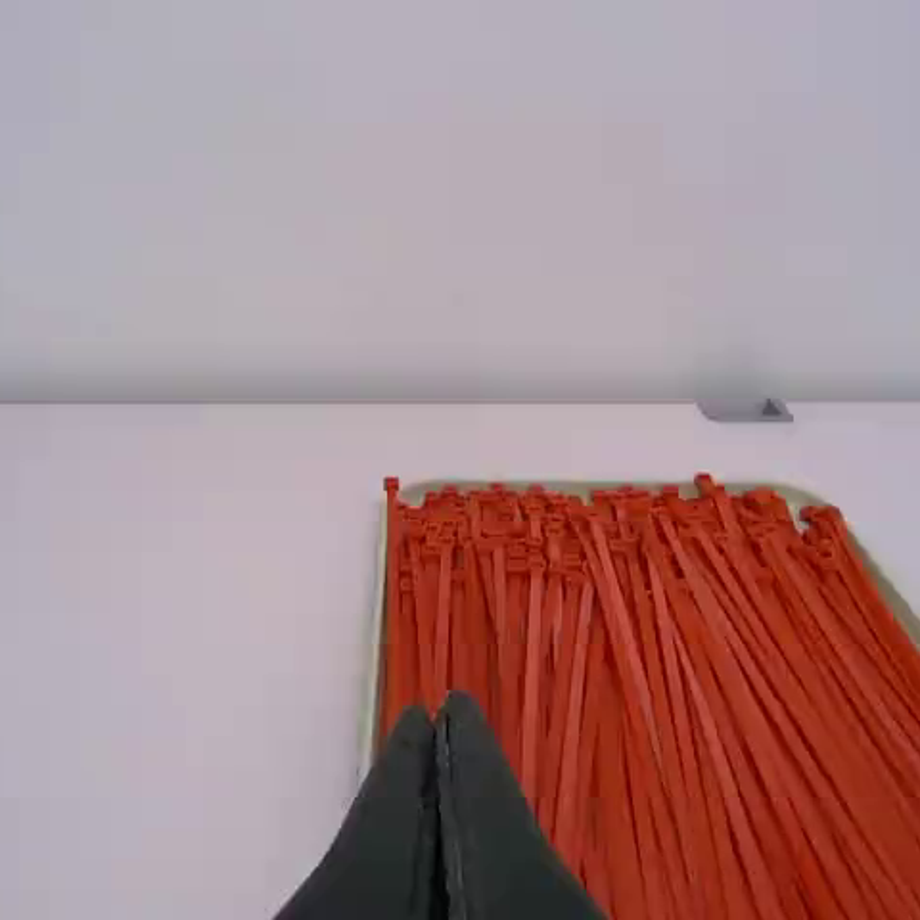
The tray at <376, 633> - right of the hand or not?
No.
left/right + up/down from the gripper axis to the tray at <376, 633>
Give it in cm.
Move the gripper 2.7 cm to the left and 15.1 cm down.
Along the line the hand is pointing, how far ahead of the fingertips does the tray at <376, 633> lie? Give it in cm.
21.0 cm in the pointing direction.
